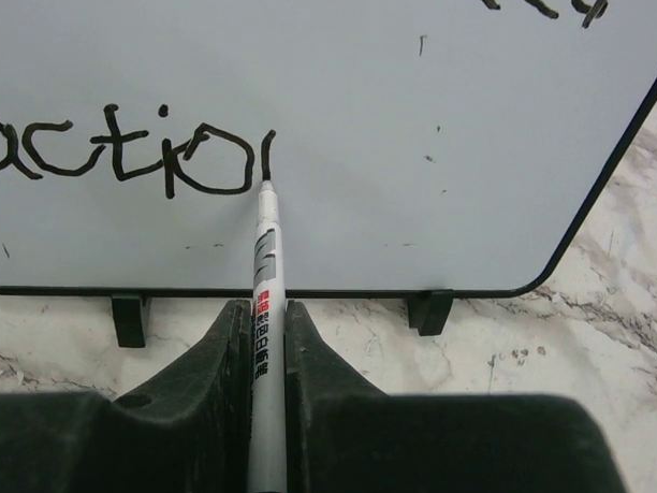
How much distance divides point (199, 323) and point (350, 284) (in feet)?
0.276

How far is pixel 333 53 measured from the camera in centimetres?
17.0

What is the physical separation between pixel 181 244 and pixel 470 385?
0.605 feet

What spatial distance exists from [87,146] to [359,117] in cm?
10.8

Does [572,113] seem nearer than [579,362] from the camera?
Yes

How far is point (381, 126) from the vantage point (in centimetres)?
19.2

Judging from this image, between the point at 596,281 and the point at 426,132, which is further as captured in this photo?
the point at 596,281

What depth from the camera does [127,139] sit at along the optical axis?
0.575 ft

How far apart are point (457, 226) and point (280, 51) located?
119mm

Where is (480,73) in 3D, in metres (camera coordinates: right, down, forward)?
(0.058, -0.067, 0.185)

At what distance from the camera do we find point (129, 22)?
0.496 ft

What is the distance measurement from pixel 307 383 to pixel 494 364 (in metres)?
0.233

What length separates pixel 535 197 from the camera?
0.227 meters

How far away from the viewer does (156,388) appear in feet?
0.251

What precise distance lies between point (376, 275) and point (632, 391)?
19.5cm

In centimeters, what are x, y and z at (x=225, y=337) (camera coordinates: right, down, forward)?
(-2.4, 2.1, 10.6)

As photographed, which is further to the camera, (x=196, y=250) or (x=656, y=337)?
(x=656, y=337)

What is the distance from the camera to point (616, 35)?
185mm

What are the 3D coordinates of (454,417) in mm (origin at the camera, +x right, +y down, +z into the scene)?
(9, 12, 33)

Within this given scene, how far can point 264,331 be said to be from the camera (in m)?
0.129

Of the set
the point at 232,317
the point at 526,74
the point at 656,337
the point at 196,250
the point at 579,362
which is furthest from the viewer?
the point at 656,337

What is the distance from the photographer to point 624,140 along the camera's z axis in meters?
0.215

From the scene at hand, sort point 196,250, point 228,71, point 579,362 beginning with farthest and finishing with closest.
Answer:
1. point 579,362
2. point 196,250
3. point 228,71
